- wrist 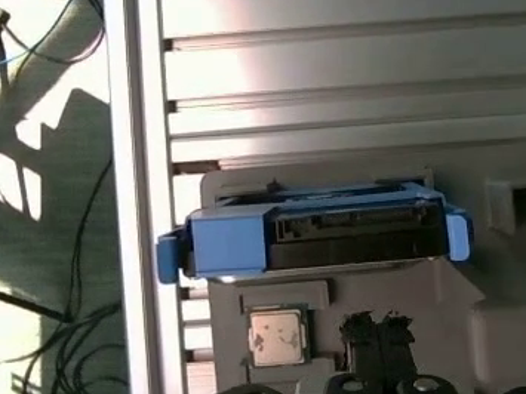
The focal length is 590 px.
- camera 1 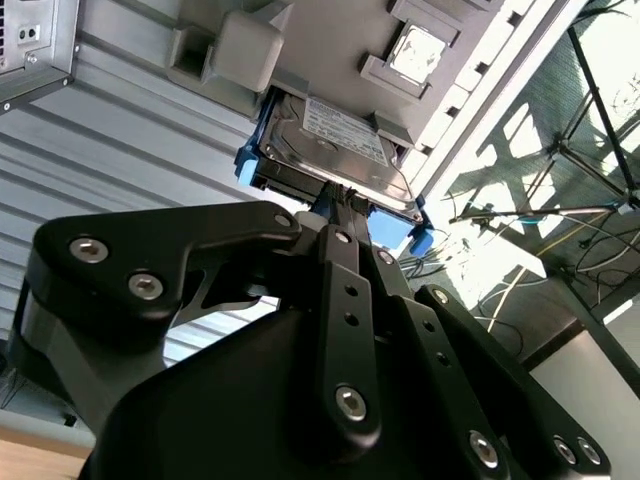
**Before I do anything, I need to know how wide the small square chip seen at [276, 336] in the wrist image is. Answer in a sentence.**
Width-wise, the small square chip seen at [276, 336] in the wrist image comes in at 3.5 centimeters.

